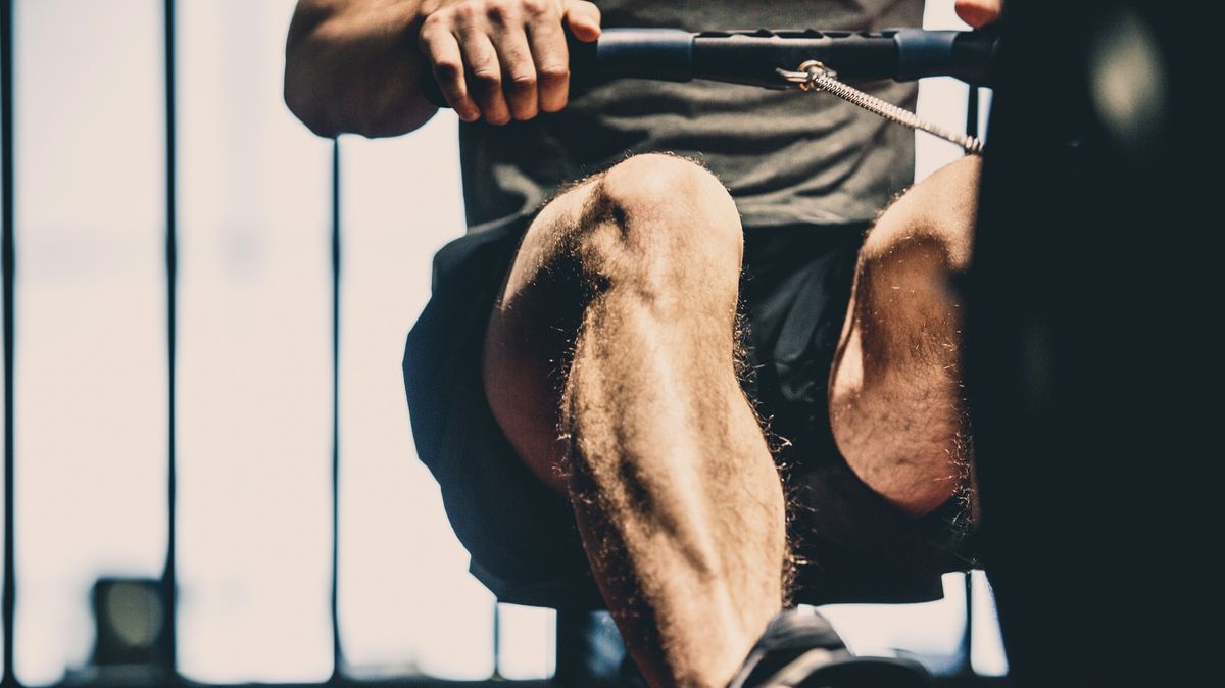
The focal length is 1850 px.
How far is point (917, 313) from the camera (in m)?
1.445
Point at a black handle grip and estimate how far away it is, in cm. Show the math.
Pixel: (770, 57)
Edge pixels: (422, 82), (994, 48)
Size in the image = √((994 − 422)² + (82 − 48)²) = 573 px
True size ≈ 41.0 cm
Distance = focal length × true size ÷ size in the image = 1850 × 41.0 ÷ 573 = 132.4 cm
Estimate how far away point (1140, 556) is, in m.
0.942
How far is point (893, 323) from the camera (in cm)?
145.9
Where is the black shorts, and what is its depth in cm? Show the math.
Pixel: (782, 394)
Edge pixels: (409, 399), (958, 511)
Size in the image = √((958 − 409)² + (511 − 399)²) = 560 px
True size ≈ 45.8 cm
Distance = focal length × true size ÷ size in the image = 1850 × 45.8 ÷ 560 = 151.3 cm
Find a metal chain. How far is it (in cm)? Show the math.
Pixel: (872, 104)
Edge pixels: (777, 69), (980, 148)
Size in the image = √((980 − 777)² + (148 − 69)²) = 218 px
True size ≈ 15.2 cm
Distance = focal length × true size ÷ size in the image = 1850 × 15.2 ÷ 218 = 129.0 cm
